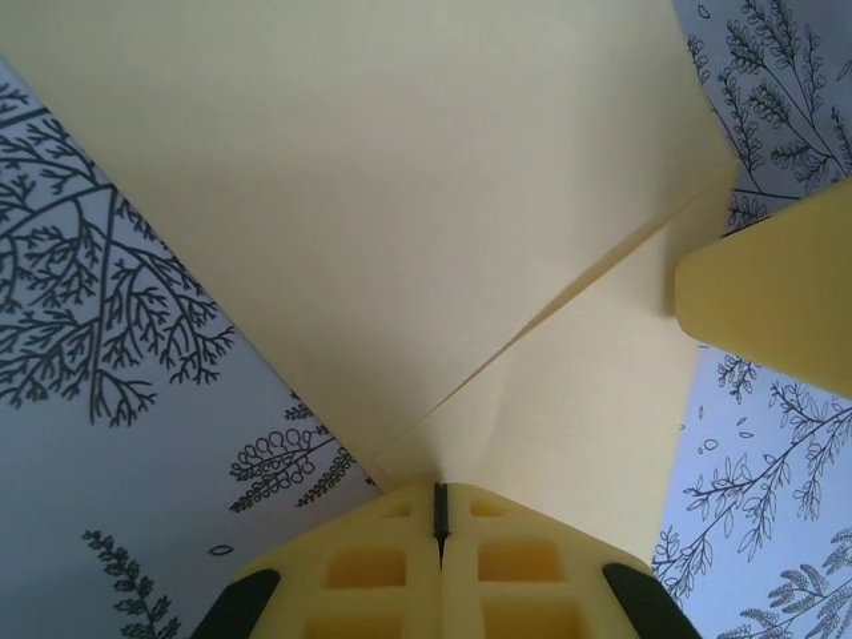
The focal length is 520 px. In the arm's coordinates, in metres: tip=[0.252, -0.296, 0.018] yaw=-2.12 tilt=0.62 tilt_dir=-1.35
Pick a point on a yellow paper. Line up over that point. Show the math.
Yellow paper: pixel (382, 179)
Going straight down, the gripper lands at: (432, 503)
Offset right in the picture ≈ -0.009 m
Offset up in the picture ≈ 0.059 m
Picture right, in the arm's axes = (cos(yaw), sin(yaw)) = (cos(-2.12), sin(-2.12)) = (-0.522, -0.853)
Picture up, in the arm's axes = (-sin(yaw), cos(yaw)) = (0.853, -0.522)
Move = offset right * picture right + offset up * picture up = -0.009 * (-0.522, -0.853) + 0.059 * (0.853, -0.522) = (0.055, -0.023) m
Target = tip + move = (0.252, -0.296) + (0.055, -0.023) = (0.307, -0.319) m
Distance to move = sqrt(0.055^2 + (-0.023)^2) = 0.060 m
Lined up to begin with (within 0.02 m)? 0.060 >= 0.02, so no
